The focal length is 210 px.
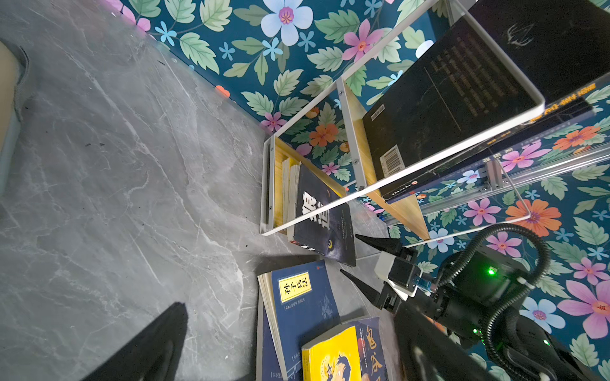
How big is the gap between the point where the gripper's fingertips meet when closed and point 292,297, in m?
0.27

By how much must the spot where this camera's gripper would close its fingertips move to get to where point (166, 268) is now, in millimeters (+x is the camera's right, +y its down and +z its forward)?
(-150, 34, 161)

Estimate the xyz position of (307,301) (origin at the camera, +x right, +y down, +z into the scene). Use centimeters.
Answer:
(2.6, 17.8, 37.2)

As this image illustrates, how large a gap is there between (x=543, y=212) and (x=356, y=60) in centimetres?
77.5

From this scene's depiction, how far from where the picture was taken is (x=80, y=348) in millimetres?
185

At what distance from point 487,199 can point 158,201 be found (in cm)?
102.2

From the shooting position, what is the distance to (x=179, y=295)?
0.26 m

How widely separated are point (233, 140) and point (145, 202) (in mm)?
199

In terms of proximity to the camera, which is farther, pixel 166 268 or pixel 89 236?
pixel 166 268

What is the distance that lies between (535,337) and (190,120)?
568mm

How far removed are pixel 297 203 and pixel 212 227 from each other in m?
0.14

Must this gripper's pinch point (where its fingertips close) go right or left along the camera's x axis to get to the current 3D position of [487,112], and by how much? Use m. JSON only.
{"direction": "right", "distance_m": 0.183}

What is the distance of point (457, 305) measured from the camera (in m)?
0.31

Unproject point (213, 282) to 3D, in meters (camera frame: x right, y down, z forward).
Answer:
(-0.108, 0.114, 0.291)

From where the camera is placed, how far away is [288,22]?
1.214ft

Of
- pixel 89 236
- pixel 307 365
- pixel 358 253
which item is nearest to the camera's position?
pixel 89 236

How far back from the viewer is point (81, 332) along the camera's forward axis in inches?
7.41

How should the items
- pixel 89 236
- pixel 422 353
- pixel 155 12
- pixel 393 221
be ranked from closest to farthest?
1. pixel 422 353
2. pixel 89 236
3. pixel 155 12
4. pixel 393 221

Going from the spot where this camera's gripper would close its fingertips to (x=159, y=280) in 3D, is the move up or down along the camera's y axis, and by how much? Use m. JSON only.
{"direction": "down", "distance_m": 0.044}

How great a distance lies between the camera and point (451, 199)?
2.748 feet

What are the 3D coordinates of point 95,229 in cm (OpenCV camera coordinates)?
(-20.4, 3.6, 22.0)

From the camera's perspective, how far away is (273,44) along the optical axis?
396mm

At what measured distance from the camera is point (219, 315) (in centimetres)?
28.2

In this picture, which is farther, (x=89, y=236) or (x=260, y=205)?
(x=260, y=205)

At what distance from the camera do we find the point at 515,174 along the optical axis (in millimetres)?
721

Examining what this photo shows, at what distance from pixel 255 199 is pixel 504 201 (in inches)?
34.76

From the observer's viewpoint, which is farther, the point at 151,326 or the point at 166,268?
the point at 166,268
